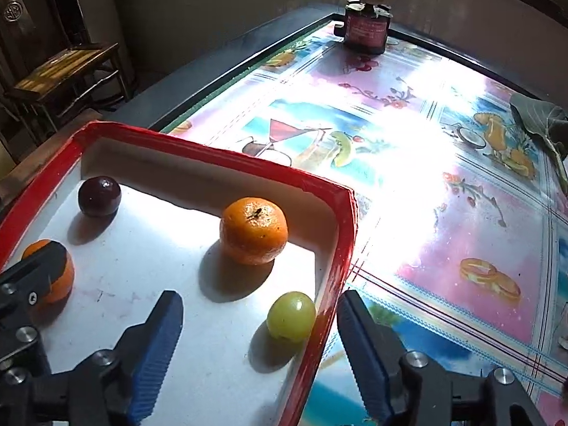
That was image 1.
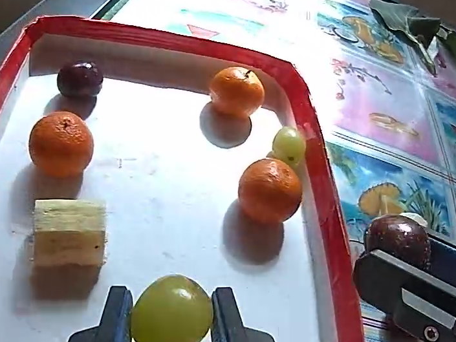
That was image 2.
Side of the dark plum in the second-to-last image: left.
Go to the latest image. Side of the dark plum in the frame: left.
